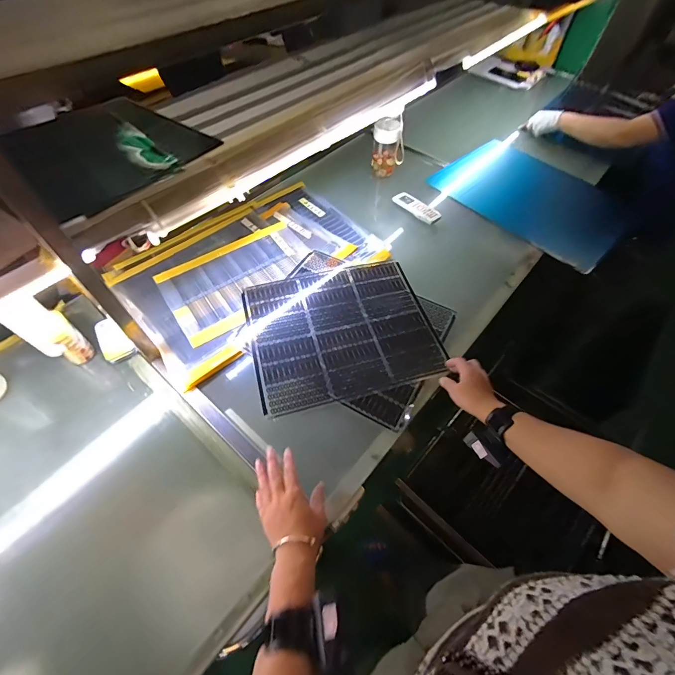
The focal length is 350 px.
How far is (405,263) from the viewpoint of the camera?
107.7 centimetres

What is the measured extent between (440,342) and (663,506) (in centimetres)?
51.2

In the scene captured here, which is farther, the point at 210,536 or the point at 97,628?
the point at 210,536

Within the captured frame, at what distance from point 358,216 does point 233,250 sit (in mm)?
544

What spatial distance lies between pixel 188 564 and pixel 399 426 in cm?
54.7

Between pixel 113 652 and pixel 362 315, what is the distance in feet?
2.470

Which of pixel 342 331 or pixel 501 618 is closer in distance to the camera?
pixel 501 618

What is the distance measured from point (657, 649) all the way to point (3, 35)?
2.614 feet

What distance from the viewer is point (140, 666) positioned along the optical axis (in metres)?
0.582

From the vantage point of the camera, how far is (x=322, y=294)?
2.797 ft

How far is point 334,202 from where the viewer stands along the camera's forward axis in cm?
127.0

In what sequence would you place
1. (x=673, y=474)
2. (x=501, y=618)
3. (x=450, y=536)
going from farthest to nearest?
(x=450, y=536), (x=673, y=474), (x=501, y=618)

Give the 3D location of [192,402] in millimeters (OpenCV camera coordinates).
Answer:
(-290, 130, 694)

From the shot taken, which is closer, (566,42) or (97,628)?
(97,628)

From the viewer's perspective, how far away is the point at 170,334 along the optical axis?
77.3cm

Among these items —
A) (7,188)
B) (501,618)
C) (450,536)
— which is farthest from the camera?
(450,536)

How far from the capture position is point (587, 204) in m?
1.197

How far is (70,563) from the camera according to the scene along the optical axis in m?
0.581

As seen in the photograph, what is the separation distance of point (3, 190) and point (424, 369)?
2.363ft

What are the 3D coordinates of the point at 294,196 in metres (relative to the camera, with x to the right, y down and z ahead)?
(-0.132, -0.430, 1.060)

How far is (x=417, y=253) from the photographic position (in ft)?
3.452

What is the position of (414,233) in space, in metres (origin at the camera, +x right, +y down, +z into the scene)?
(0.232, -0.315, 1.046)

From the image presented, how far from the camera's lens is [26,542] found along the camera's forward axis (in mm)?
553
